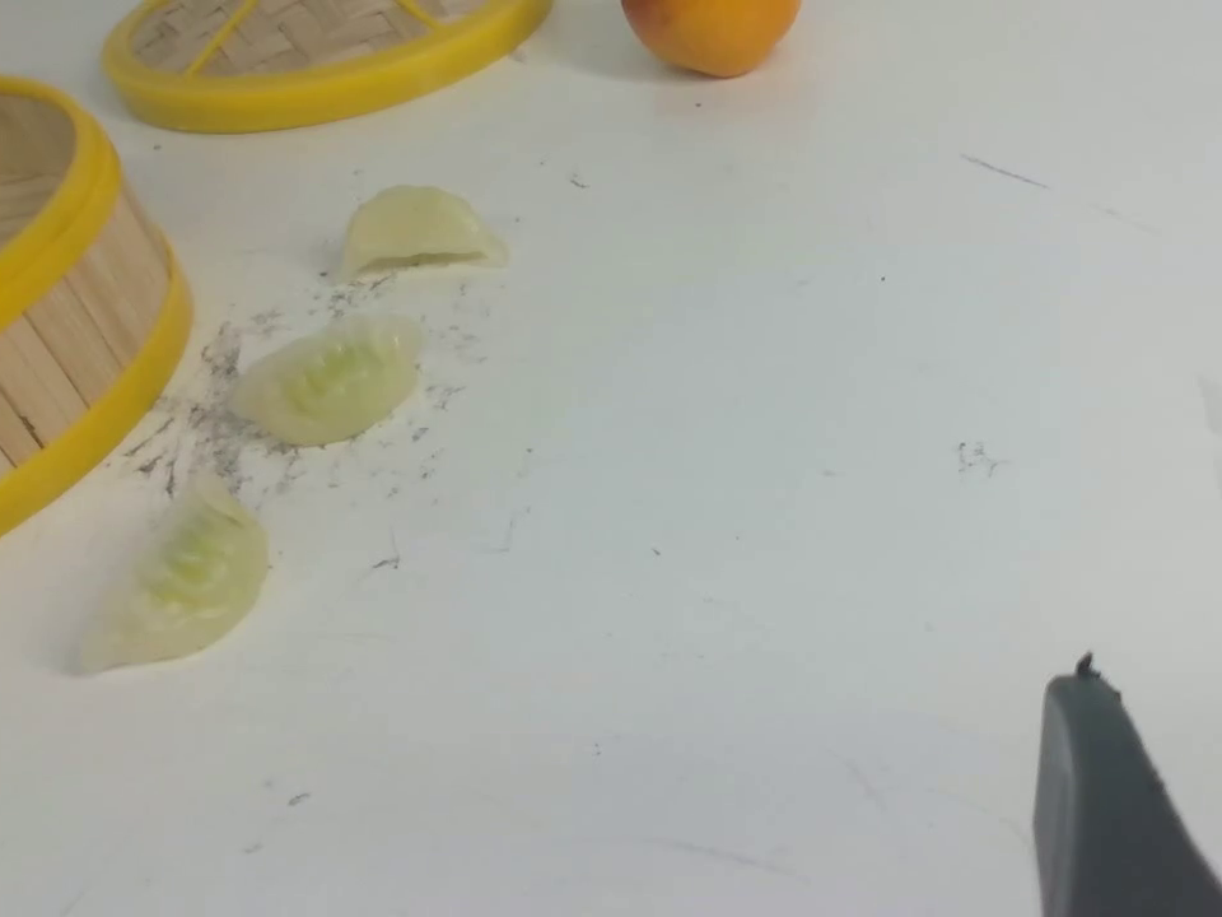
Determine the length of the pale green dumpling @ (335, 380).
=> about 5.6 centimeters
What's the minimum gripper opening that fits around the pale green dumpling @ (335, 380)?
=> about 3.4 centimeters
how far away is the pale green dumpling @ (335, 380) from the camera in this shot
=> about 34.8 centimeters
